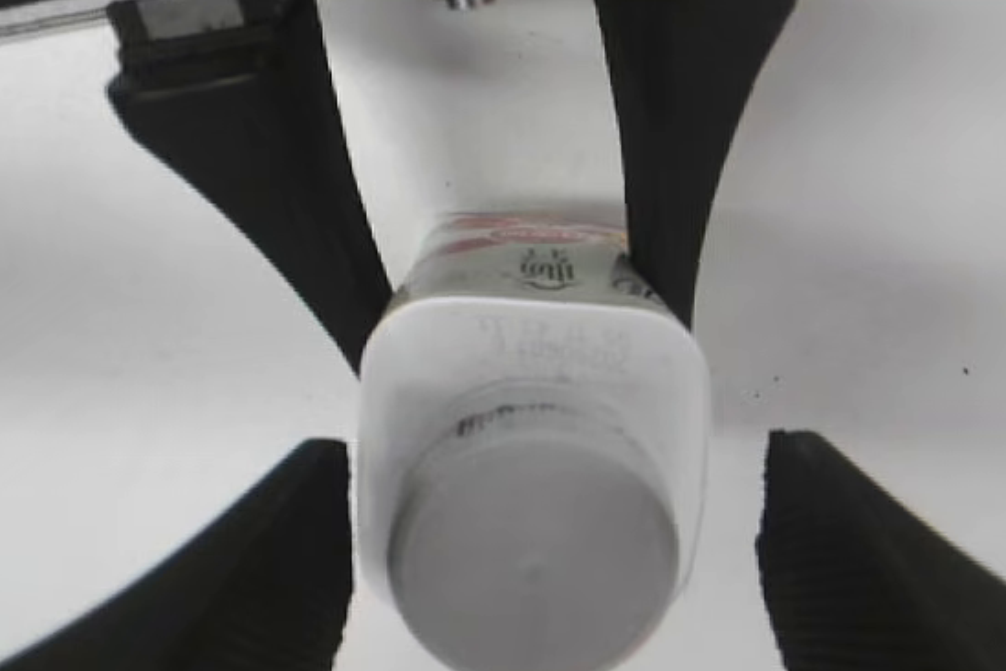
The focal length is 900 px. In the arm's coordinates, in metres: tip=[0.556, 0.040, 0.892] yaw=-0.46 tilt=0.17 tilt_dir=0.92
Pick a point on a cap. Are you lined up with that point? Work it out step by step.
Cap: at (530, 571)
Spot straight below the gripper: (562, 505)
Gap right in the image ≈ -0.005 m
Gap up in the image ≈ -0.005 m
Image right, in the arm's axes = (cos(yaw), sin(yaw)) = (cos(-0.46), sin(-0.46)) = (0.896, -0.444)
Image up, in the arm's axes = (-sin(yaw), cos(yaw)) = (0.444, 0.896)
Move = gap right · image right + gap up · image up = -0.005 · (0.896, -0.444) + (-0.005) · (0.444, 0.896) = (-0.007, -0.002) m
Target = tip + move = (0.556, 0.040) + (-0.007, -0.002) = (0.549, 0.038) m
Distance to move = √((-0.007)² + (-0.002)²) = 0.007 m
Lined up (within 0.02 m)? 0.007 < 0.02, so yes
